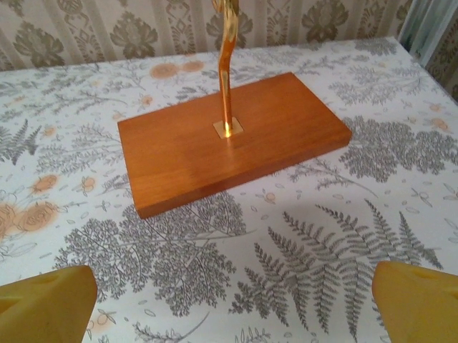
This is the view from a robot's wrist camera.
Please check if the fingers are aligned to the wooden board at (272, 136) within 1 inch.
No.
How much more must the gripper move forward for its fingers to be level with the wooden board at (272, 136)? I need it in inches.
Approx. 8 inches.
